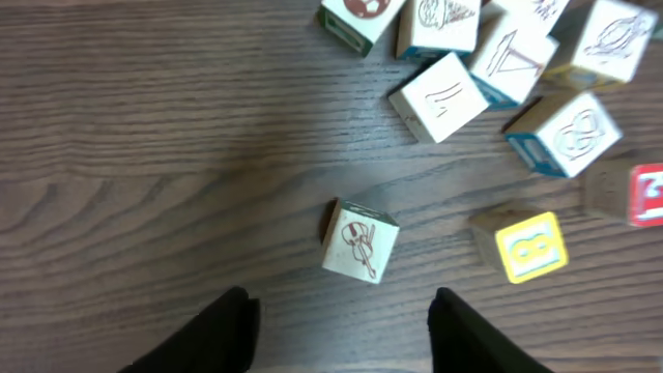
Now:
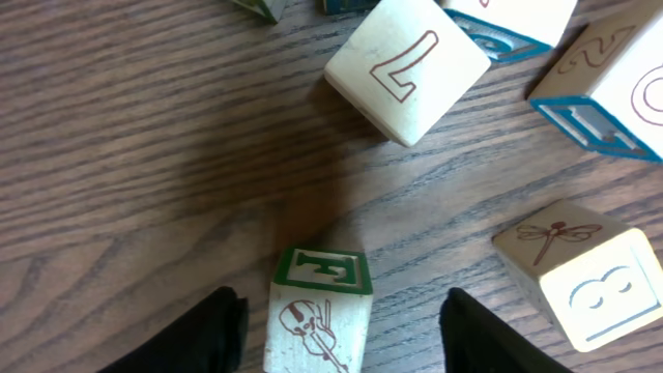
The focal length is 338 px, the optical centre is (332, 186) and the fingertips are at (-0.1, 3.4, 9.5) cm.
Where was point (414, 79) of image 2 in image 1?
[447, 106]
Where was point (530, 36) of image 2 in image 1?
[509, 96]
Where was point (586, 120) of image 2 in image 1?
[532, 150]
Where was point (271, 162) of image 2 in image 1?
[342, 141]
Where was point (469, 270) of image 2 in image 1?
[452, 237]
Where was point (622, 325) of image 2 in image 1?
[537, 269]
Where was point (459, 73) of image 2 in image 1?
[470, 108]
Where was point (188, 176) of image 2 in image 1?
[285, 140]
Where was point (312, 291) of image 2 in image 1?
[365, 218]
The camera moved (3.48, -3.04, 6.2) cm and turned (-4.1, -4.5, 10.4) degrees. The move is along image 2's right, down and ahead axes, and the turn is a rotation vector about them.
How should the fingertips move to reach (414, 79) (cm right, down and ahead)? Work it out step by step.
Match in image 1: (447, 106)
Lens distortion: small
Without the rotation = (447, 106) rotated by (4.1, 4.5, -10.4) degrees = (461, 54)
Disparity in x = 461 - 414 = 47 px
Pixels from centre = 461 - 332 = 129 px
Depth = (focal length · move right - pixels from centre · move ahead) / disparity = (338 · 3.48 - 129 · 6.2) / 47 = (1176.24 - 799.8) / 47 = 376.44 / 47 = 8.0 cm
Right of the camera = (x - centre x) · depth / focal length = (414 - 332) · 8.0 / 338 = 1.9 cm
Down from the camera = (y - centre y) · depth / focal length = (79 - 186) · 8.0 / 338 = -2.5 cm
From the fingertips = (right, down, depth) - fingertips = (1.9, -2.5, 8.0) - (-0.1, 3.4, 9.5) = (2.0, -5.9, -1.5) cm
If I closed now, would that point be between the fingertips? no
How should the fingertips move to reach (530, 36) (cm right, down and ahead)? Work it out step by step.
Match in image 1: (509, 96)
Lens distortion: small
Without the rotation = (509, 96) rotated by (4.1, 4.5, -10.4) degrees = (526, 29)
Disparity in y = 29 - 36 = -7 px, too small to triangulate
Depth by eye ≈ 8.0 cm
Right of the camera = (x - centre x) · depth / focal length = (530 - 332) · 8.0 / 338 = 4.7 cm
Down from the camera = (y - centre y) · depth / focal length = (36 - 186) · 8.0 / 338 = -3.6 cm
From the fingertips = (right, down, depth) - fingertips = (4.7, -3.6, 8.0) - (-0.1, 3.4, 9.5) = (4.8, -7.0, -1.5) cm
If I closed now, would that point be between the fingertips? no
